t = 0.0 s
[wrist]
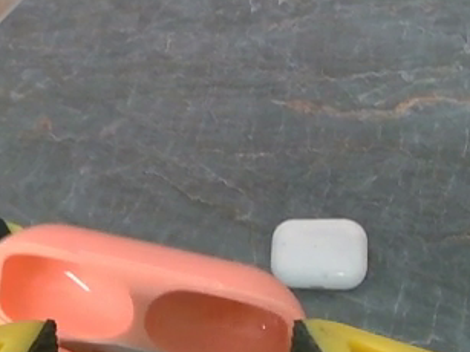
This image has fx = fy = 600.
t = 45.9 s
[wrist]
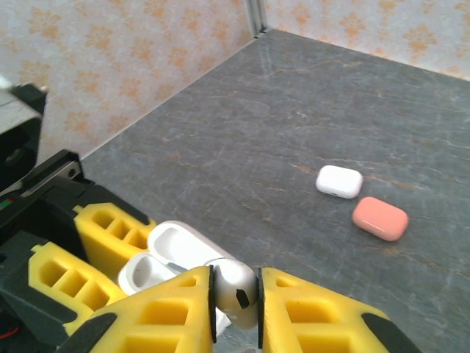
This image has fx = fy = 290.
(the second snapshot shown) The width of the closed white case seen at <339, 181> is 5.9 cm.
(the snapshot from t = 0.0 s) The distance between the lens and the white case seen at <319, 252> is 37.1 cm.
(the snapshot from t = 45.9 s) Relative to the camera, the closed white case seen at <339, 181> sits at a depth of 39.3 cm.
